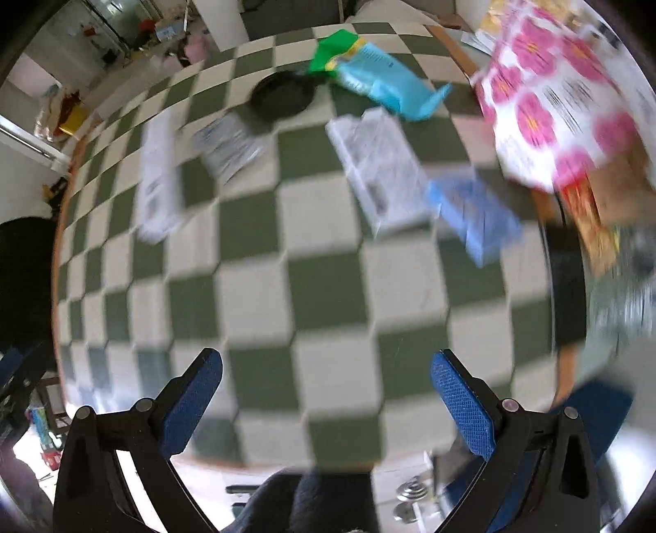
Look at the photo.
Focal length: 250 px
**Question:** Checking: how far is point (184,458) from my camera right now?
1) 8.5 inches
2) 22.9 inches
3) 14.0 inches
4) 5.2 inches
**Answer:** 1) 8.5 inches

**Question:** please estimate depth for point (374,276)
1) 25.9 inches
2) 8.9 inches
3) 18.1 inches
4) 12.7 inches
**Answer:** 2) 8.9 inches

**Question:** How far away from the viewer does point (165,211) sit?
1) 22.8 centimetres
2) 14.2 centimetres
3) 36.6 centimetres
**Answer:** 1) 22.8 centimetres

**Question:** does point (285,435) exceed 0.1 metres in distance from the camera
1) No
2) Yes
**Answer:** 2) Yes

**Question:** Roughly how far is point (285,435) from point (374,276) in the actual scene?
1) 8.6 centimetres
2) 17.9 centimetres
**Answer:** 2) 17.9 centimetres

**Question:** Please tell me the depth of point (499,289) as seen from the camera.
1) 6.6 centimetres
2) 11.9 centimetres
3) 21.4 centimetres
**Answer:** 3) 21.4 centimetres

